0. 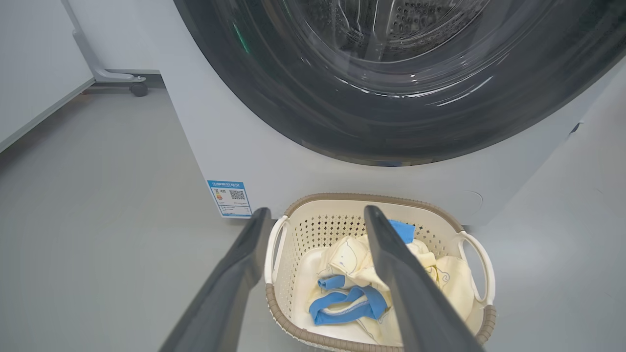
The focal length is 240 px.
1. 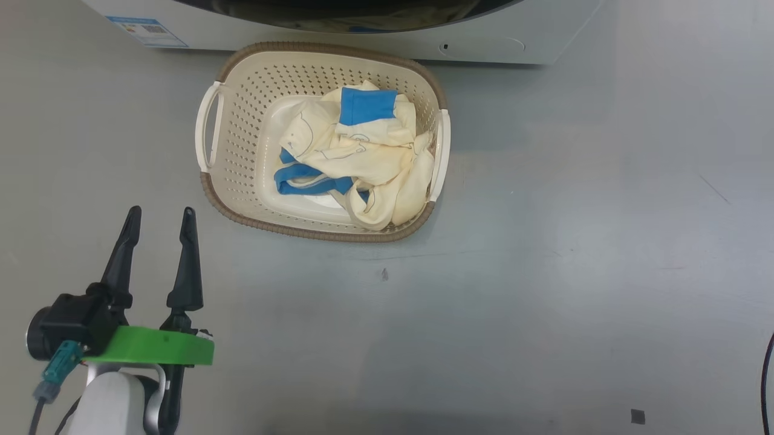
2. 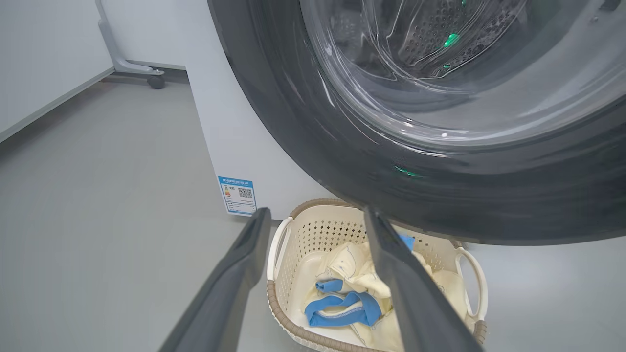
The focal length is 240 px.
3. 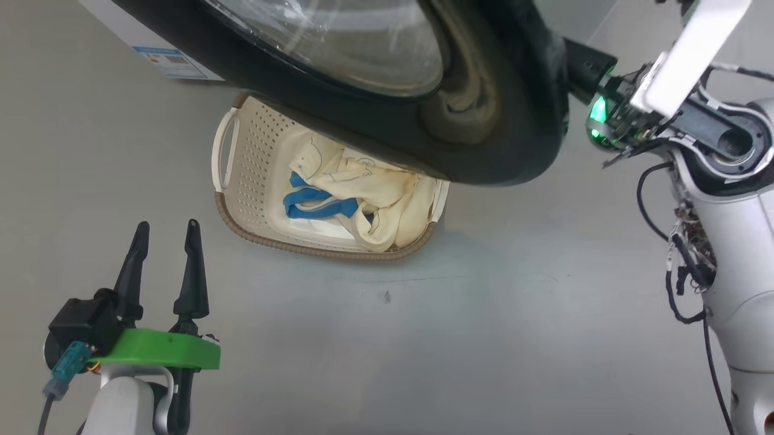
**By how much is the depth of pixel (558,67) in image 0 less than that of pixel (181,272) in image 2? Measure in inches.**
7.8 inches

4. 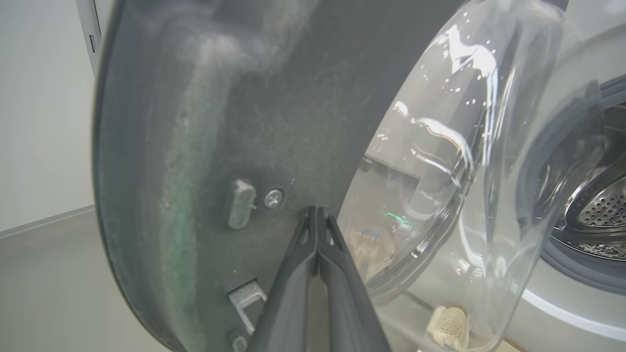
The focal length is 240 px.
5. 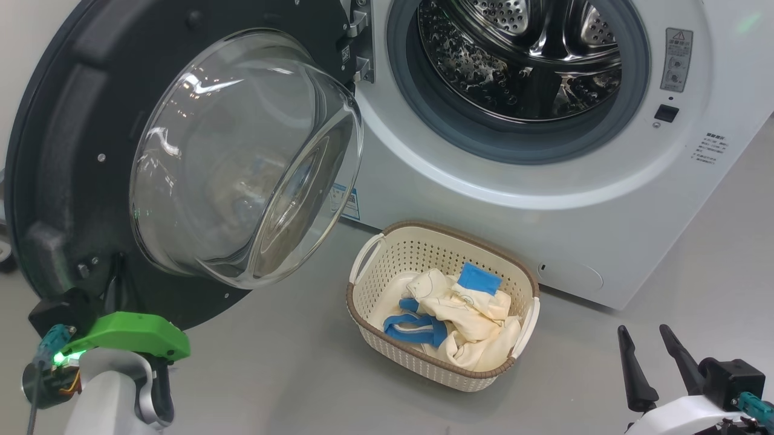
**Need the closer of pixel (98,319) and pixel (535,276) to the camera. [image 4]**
pixel (535,276)

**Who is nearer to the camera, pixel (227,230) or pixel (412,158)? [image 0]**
pixel (412,158)

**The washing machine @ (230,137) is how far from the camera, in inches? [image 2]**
13.7 inches

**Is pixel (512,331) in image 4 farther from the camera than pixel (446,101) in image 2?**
yes

